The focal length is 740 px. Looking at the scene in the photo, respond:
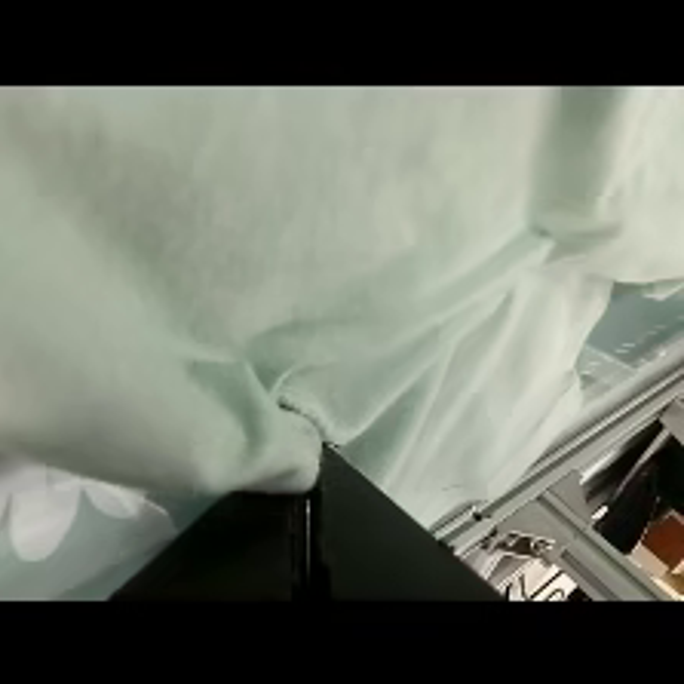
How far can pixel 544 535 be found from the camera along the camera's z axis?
38.0 centimetres

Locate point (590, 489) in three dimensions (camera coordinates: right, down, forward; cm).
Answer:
(18.9, 11.2, 56.6)

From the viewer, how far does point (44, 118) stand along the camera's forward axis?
0.303ft

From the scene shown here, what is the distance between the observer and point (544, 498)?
394 millimetres

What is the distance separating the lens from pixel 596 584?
0.374 meters

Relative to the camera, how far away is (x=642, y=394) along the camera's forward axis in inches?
18.30

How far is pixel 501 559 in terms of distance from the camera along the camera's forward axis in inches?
15.32

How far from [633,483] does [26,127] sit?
1.943 feet

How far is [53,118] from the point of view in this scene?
0.093 meters

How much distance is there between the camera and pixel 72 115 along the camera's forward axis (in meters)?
0.094

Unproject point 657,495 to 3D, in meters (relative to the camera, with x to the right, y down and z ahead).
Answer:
(0.256, 0.125, 0.604)

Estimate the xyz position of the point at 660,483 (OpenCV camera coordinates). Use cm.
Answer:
(25.9, 11.5, 60.5)

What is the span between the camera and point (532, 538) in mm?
376
